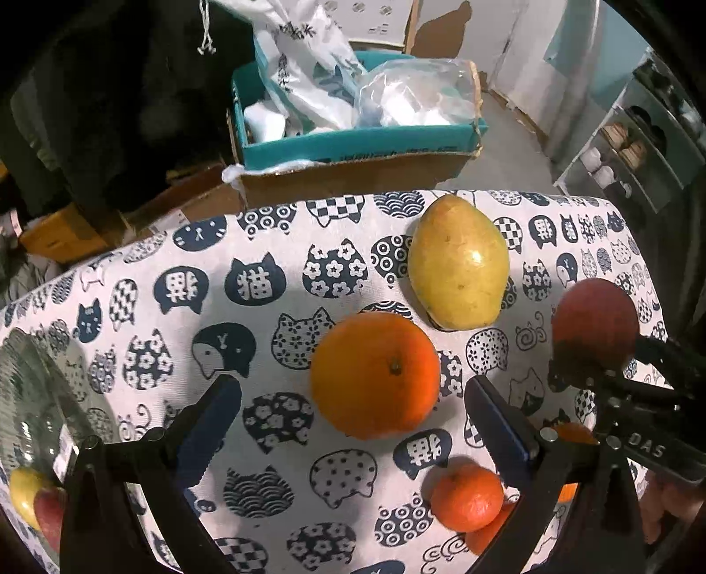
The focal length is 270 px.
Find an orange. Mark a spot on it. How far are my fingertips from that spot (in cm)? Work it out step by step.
Where the fingertips would meet: pixel (350, 368), depth ≈ 13.1 cm
Orange: pixel (375, 375), depth ≈ 10.9 cm
Forward = object depth − fingertip depth = 10.9 − 13.1 = -2.2 cm
Right of the fingertips ≈ 1.0 cm
Down from the fingertips ≈ -0.2 cm
Total distance = √(forward² + right² + down²) = √((-2.2)² + 1.0² + (-0.2)²) = 2.4 cm
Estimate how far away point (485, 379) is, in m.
0.097
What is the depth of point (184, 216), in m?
0.439
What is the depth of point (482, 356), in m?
0.178
